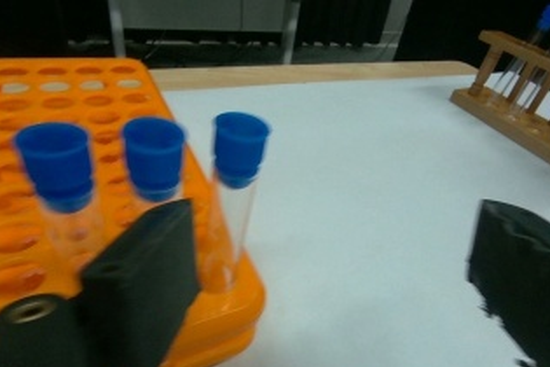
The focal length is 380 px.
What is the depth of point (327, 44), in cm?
246.4
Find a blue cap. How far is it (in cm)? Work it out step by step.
Pixel: (49, 144)
Edges: (49, 122), (59, 210)
Size in the image = sqrt((59 - 49)**2 + (210 - 122)**2) = 89 px
Real size ~ 2.3 cm
Depth = focal length * real size / size in the image = 380 * 2.3 / 89 = 9.8 cm
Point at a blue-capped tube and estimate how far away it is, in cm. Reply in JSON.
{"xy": [240, 128], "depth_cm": 11.0}
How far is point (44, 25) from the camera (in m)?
1.350
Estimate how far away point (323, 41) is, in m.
2.439
